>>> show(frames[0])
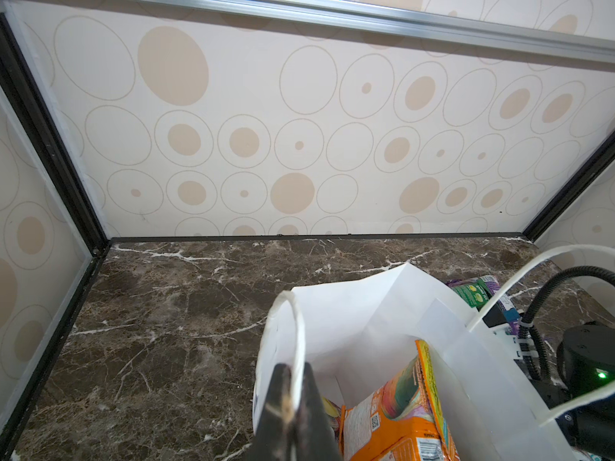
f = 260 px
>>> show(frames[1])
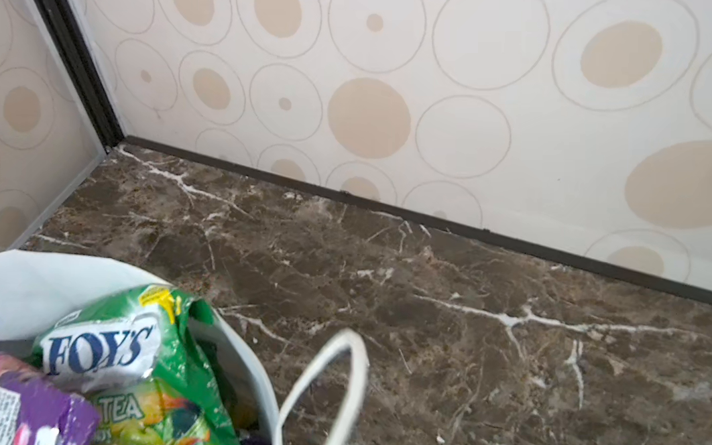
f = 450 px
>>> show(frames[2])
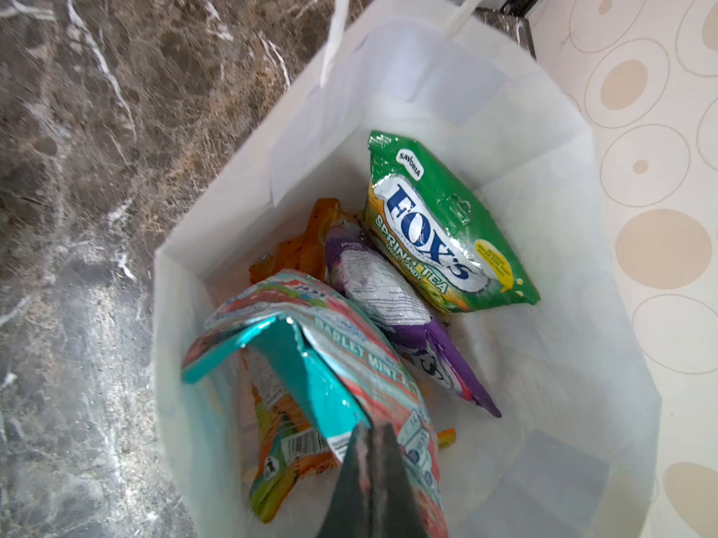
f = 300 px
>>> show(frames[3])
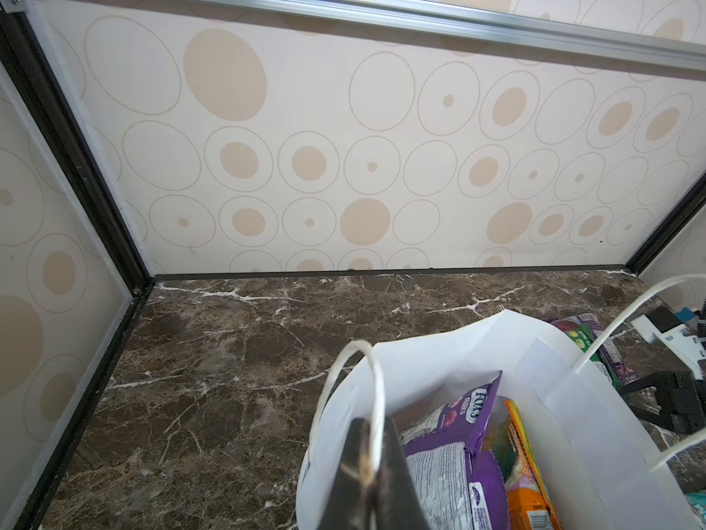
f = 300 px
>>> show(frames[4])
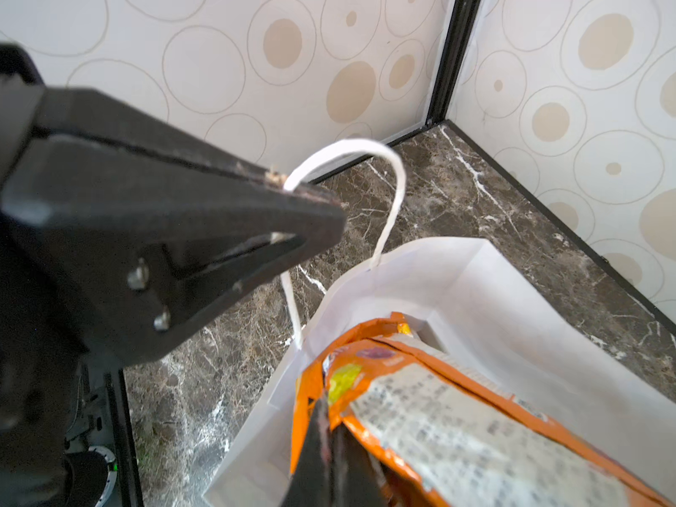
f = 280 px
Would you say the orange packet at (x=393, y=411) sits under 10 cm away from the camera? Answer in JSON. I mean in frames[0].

{"value": false}

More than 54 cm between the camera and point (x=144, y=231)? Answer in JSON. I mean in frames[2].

{"value": false}

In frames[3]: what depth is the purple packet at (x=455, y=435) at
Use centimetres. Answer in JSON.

{"value_cm": 24.4}

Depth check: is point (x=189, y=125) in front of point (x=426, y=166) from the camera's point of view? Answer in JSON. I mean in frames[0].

{"value": true}

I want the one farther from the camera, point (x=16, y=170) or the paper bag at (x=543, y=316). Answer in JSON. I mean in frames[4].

{"value": "paper bag at (x=543, y=316)"}

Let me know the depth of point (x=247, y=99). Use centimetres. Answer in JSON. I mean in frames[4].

{"value_cm": 42.7}

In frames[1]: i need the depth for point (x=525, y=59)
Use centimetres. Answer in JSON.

{"value_cm": 47.7}

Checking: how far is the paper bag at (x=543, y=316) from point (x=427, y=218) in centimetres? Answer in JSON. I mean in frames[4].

{"value_cm": 35.3}

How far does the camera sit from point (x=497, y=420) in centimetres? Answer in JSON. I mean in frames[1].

{"value_cm": 44.2}

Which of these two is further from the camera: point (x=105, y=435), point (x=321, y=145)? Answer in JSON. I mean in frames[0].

{"value": "point (x=321, y=145)"}

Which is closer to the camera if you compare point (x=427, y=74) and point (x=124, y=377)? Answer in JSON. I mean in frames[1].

{"value": "point (x=124, y=377)"}

